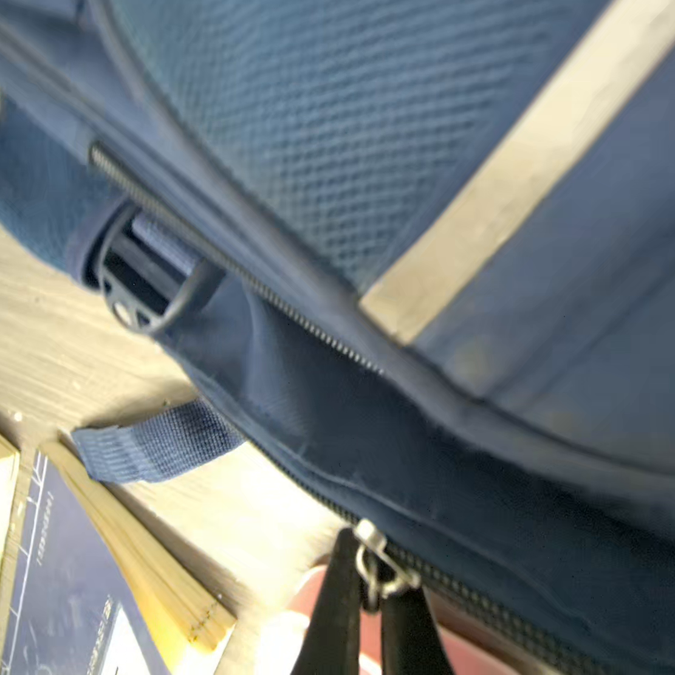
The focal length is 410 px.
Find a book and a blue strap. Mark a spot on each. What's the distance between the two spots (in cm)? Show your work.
Book: pixel (110, 610), depth ≈ 18.4 cm
Blue strap: pixel (151, 451), depth ≈ 17.4 cm
Offset across the image ≈ 7.5 cm
Depth offset = 18.4 - 17.4 = 1.0 cm
Straight-line distance = sqrt(offset across the image^2 + depth offset^2) = sqrt(7.5^2 + 1.0^2) = 7.6 cm
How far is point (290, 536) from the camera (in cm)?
16.0
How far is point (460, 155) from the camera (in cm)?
5.8
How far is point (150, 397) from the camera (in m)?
0.184
